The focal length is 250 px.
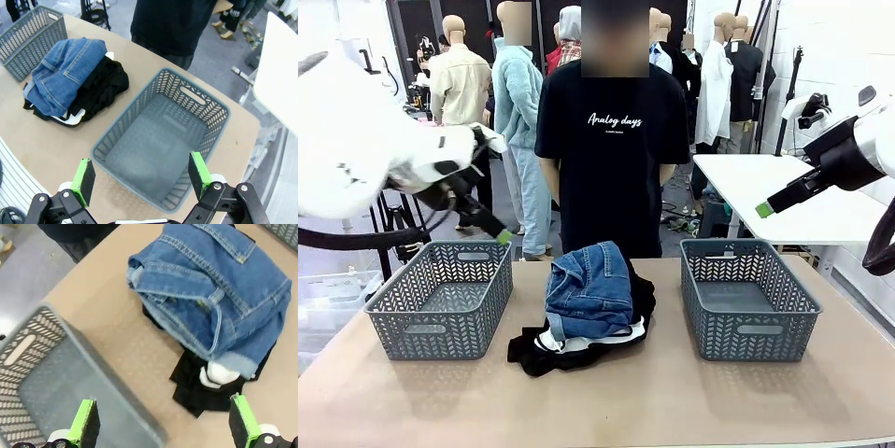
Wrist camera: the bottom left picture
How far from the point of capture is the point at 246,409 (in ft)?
0.382

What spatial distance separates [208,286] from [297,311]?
0.238 metres

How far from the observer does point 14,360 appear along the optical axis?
429mm

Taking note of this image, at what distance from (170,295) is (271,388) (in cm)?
25.1

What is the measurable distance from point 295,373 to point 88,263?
489 millimetres

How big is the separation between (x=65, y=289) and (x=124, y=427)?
320 mm

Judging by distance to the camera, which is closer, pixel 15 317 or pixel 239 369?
pixel 239 369

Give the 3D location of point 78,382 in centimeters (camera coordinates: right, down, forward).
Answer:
(-13.7, 9.1, 45.9)

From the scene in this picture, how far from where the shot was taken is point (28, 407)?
0.466m

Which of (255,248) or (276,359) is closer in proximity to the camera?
(255,248)

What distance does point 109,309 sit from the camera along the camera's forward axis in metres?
0.489

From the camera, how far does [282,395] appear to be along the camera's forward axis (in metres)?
0.385

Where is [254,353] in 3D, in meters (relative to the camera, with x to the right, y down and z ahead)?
(0.149, 0.026, 0.324)

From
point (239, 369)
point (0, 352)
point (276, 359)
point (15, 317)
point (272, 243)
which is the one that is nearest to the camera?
point (239, 369)

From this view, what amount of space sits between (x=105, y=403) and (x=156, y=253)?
279 millimetres

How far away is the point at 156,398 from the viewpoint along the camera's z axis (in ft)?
1.404

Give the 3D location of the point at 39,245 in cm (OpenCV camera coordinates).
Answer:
(-88.1, -70.7, 173.3)

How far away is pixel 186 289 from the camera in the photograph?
310 mm

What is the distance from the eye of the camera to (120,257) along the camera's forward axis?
0.517 metres

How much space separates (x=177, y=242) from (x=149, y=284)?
0.072 meters

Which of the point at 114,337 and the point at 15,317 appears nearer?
the point at 114,337

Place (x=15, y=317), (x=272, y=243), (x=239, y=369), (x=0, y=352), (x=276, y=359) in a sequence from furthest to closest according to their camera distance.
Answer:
(x=15, y=317) → (x=272, y=243) → (x=276, y=359) → (x=0, y=352) → (x=239, y=369)

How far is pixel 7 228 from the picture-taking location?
190.3 centimetres
